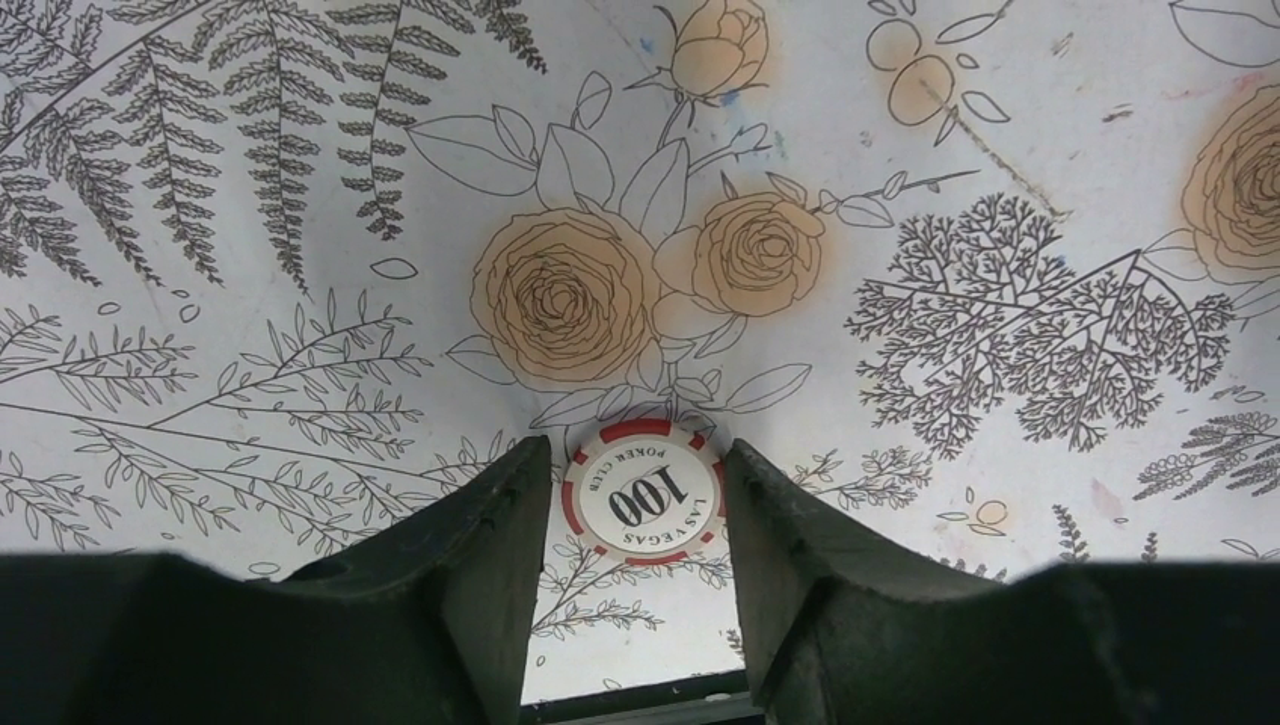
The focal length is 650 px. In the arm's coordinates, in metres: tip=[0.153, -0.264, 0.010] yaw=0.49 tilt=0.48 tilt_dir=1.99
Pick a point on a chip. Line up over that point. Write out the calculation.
Chip: at (642, 494)
Where the gripper would land: (633, 446)
Error right in the image ≈ 0.002 m
Error up in the image ≈ -0.013 m
Image right, in the arm's axes = (cos(yaw), sin(yaw)) = (cos(0.49), sin(0.49)) = (0.882, 0.471)
Image up, in the arm's axes = (-sin(yaw), cos(yaw)) = (-0.471, 0.882)
Move = error right × image right + error up × image up = 0.002 × (0.882, 0.471) + (-0.013) × (-0.471, 0.882) = (0.008, -0.011) m
Target = tip + move = (0.153, -0.264) + (0.008, -0.011) = (0.161, -0.275) m
Distance to move = √(0.008² + (-0.011)²) = 0.014 m
Already lined up (within 0.02 m)? 0.014 < 0.02, so yes
